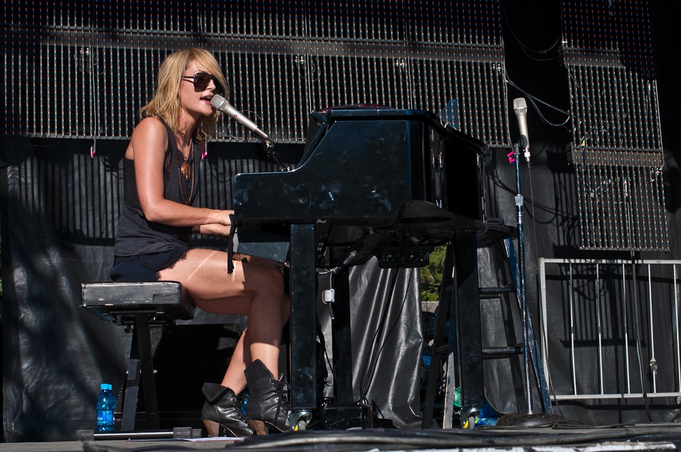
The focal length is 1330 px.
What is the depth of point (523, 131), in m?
7.42
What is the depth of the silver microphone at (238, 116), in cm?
477.3
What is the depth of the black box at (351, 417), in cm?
465.0
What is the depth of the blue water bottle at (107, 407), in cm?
759.4
